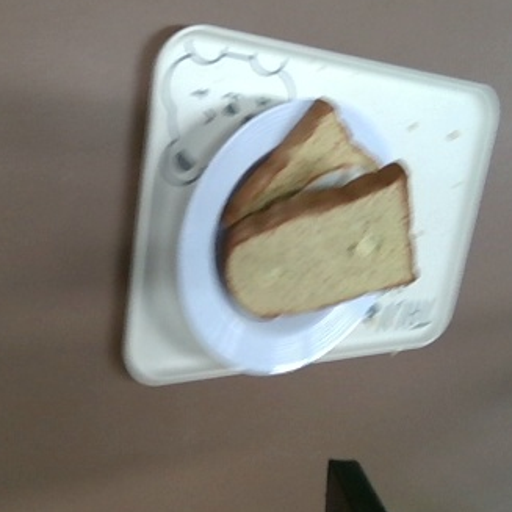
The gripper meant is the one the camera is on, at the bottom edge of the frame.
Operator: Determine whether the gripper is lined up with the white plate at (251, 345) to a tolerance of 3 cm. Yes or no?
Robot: no
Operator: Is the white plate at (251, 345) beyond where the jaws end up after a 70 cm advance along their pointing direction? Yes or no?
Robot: no
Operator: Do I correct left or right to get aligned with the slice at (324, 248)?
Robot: For the slice at (324, 248), it's right.
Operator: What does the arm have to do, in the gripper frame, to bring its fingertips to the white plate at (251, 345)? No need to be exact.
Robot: Go 0.06 m right, 0.04 m down and 0.33 m forward.
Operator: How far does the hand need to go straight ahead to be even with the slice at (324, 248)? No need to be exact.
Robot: 0.29 m ahead.
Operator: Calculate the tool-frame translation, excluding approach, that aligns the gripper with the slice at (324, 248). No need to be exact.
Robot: Aligning the claw with the slice at (324, 248) in the gripper frame takes 0.11 m right and 0.05 m up.
